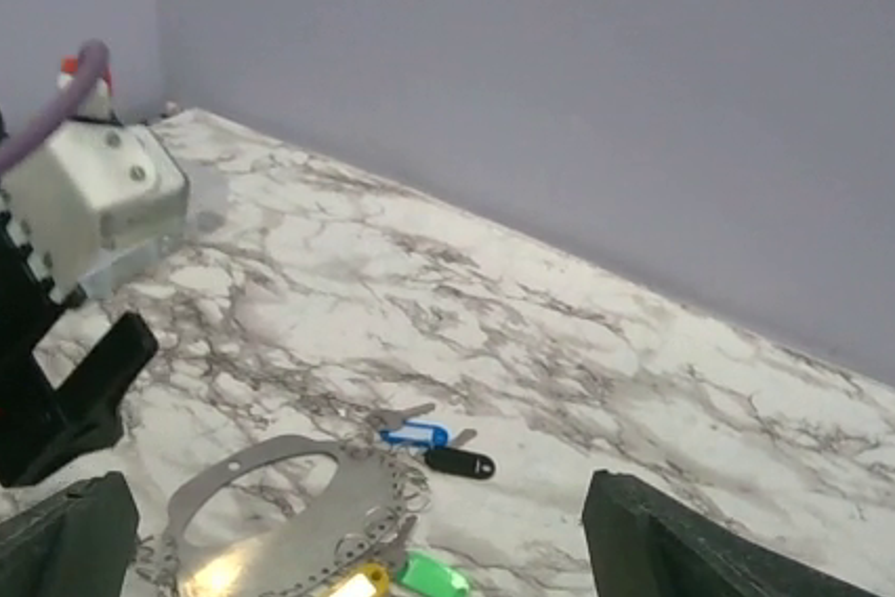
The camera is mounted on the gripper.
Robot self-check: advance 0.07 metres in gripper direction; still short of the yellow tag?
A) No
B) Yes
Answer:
B)
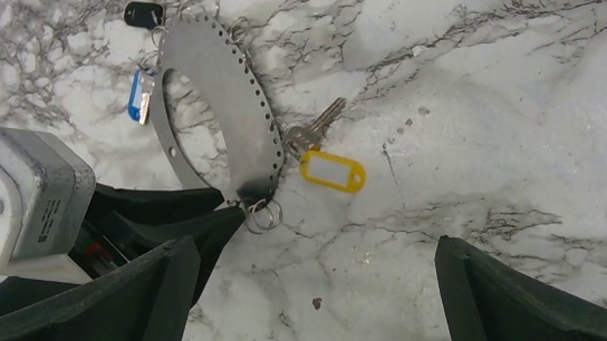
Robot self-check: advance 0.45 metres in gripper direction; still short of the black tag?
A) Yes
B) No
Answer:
B)
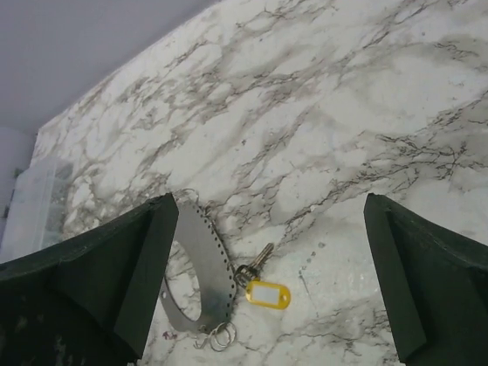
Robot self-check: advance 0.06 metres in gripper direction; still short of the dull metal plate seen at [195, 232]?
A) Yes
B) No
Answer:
A)
